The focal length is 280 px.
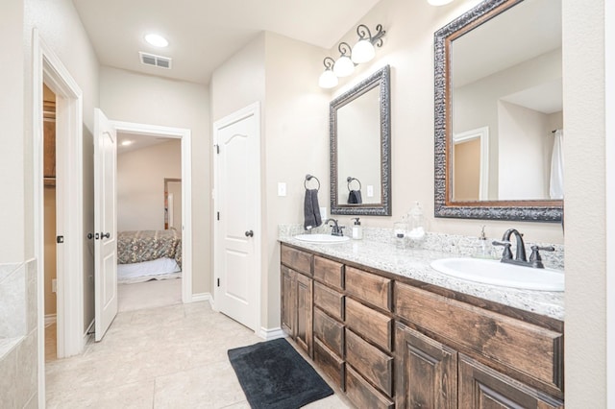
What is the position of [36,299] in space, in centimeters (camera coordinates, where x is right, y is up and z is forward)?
(-142, -49, 147)

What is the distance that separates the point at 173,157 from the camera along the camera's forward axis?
7.42 metres

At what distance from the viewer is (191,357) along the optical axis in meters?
2.19

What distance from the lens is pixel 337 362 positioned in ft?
5.42

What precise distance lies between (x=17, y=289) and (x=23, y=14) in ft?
4.47

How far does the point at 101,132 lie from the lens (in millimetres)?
2562

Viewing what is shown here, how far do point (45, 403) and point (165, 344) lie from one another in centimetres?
83

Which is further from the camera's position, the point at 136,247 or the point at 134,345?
the point at 136,247

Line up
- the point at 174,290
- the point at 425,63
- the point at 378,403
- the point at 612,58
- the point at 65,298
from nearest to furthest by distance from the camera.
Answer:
the point at 612,58, the point at 378,403, the point at 425,63, the point at 65,298, the point at 174,290

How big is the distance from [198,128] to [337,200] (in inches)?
82.3

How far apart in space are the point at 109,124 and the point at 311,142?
2.08 meters

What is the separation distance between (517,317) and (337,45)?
8.52 feet

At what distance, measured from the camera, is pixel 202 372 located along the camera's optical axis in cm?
198

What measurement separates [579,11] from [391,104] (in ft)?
4.56

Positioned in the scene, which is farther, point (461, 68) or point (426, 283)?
point (461, 68)

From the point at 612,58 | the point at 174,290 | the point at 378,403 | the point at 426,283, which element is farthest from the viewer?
the point at 174,290

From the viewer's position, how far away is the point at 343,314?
1.61m

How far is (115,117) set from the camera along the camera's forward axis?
3.13 m

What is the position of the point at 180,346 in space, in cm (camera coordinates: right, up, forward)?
(-108, -120, 238)

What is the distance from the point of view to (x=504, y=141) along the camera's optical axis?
4.60 ft

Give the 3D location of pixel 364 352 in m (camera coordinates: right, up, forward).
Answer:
(0.29, -0.76, 1.43)

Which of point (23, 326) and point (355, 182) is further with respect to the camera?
point (355, 182)

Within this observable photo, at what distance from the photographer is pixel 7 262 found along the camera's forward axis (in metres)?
1.35
